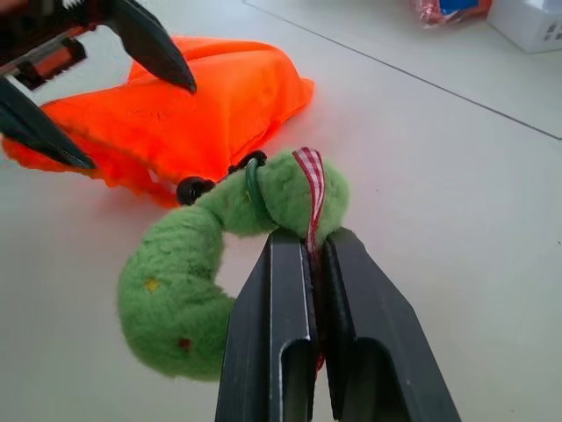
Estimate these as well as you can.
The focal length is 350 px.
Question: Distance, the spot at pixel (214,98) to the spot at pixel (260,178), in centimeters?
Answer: About 11.8 centimeters

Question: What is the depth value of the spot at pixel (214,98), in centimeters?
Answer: About 19.7 centimeters

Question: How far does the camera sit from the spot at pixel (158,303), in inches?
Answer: About 3.1 inches

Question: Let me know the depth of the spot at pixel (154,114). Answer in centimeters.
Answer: About 18.6 centimeters

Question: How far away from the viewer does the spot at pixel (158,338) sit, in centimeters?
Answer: About 7.5 centimeters

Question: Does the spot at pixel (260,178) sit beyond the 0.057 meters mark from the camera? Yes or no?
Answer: Yes

